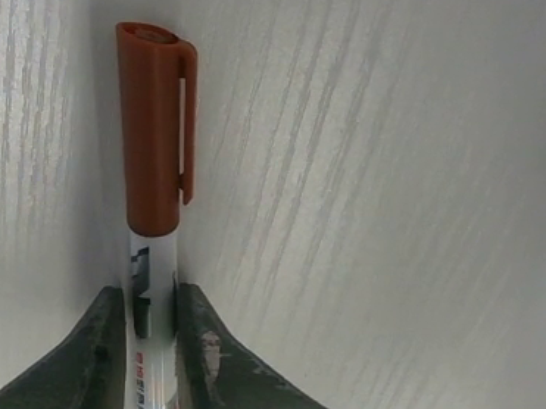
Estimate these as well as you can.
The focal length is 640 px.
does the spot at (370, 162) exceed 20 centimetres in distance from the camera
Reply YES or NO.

NO

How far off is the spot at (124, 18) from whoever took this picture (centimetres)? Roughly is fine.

The depth is 12 centimetres.

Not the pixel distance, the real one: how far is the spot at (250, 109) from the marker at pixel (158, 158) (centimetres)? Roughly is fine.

Straight line: 2 centimetres.

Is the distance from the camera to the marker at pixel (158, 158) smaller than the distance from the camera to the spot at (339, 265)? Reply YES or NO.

YES

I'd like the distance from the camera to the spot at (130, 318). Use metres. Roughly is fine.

The depth is 0.15 metres.

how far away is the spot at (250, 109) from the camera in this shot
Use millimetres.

The depth is 131 millimetres.

